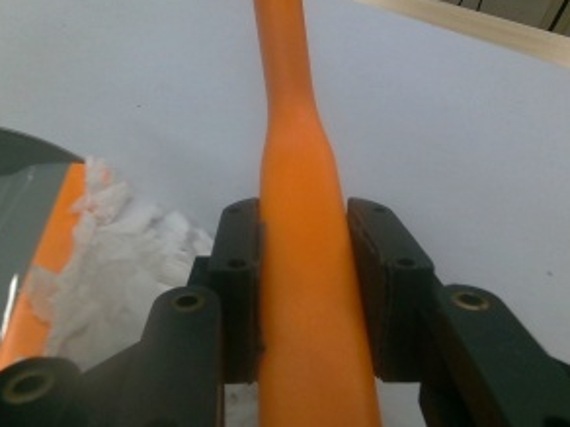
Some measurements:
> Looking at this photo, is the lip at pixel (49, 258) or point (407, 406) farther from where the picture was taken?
The lip at pixel (49, 258)
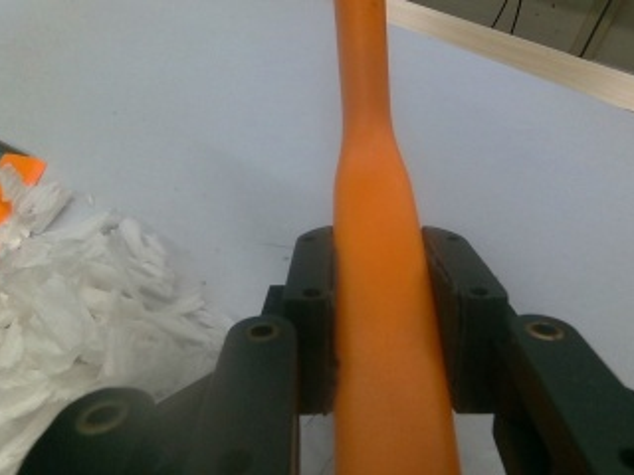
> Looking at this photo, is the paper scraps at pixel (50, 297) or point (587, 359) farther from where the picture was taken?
The paper scraps at pixel (50, 297)
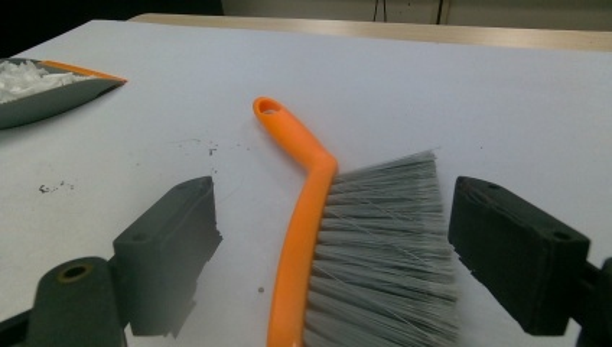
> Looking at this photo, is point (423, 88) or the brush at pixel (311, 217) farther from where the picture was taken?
Point (423, 88)
